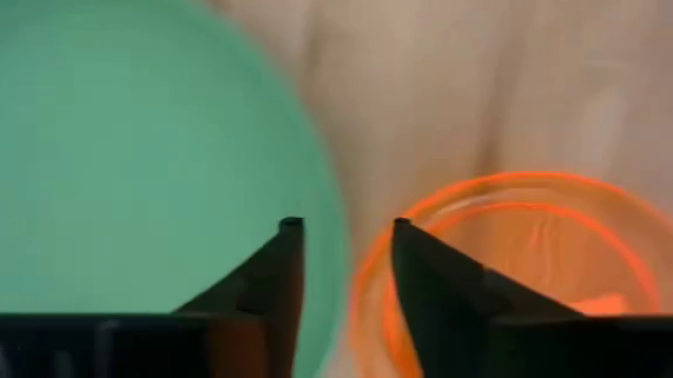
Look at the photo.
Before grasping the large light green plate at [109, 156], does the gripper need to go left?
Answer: Yep
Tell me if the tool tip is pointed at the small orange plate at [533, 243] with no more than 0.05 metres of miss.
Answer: Nope
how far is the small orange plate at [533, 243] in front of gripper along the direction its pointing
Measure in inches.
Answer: 2.3 inches
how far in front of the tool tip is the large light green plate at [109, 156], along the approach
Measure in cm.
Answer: 10.5 centimetres
